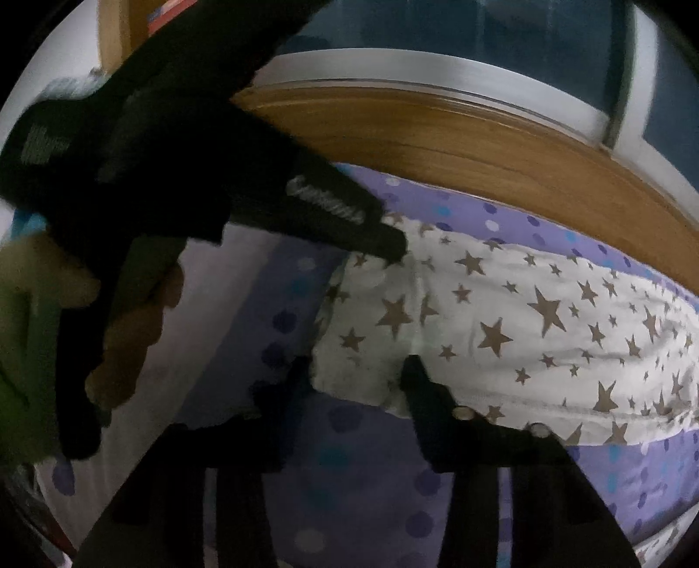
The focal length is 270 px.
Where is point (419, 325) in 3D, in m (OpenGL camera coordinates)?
(0.033, -0.016, -0.130)

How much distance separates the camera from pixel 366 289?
13.7 centimetres

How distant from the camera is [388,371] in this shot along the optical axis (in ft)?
0.39

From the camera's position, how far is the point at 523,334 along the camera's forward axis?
0.418 ft

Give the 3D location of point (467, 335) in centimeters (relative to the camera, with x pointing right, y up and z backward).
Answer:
(5.9, -2.2, -12.8)

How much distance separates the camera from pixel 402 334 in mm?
128

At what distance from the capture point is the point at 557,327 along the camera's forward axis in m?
0.13

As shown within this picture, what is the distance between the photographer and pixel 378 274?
0.14m

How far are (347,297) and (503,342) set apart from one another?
8.7 centimetres

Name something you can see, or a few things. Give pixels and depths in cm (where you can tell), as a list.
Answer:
- green sleeve (22, 350)
- garment (503, 323): 13.1 cm

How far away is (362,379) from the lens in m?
0.12

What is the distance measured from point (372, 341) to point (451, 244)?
7.7cm

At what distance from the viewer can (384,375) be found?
118mm

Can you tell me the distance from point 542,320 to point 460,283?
58 millimetres
